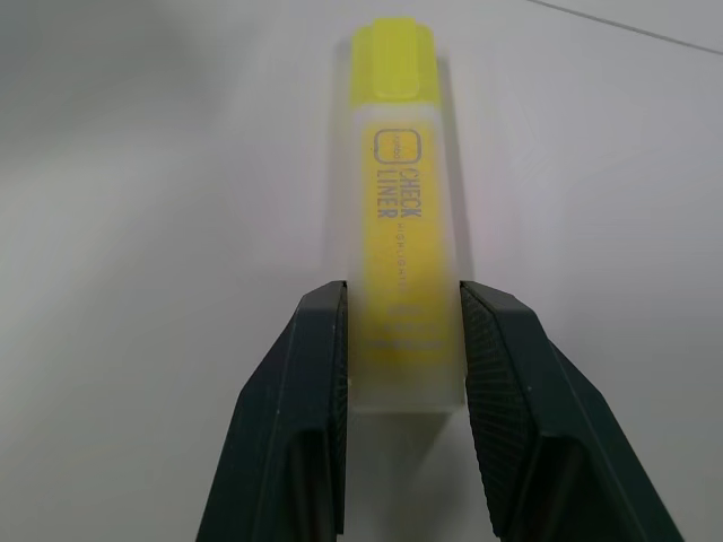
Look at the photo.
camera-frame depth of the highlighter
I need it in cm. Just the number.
9.3
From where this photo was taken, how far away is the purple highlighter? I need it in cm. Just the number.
purple highlighter not visible
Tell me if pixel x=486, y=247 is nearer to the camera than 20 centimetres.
yes
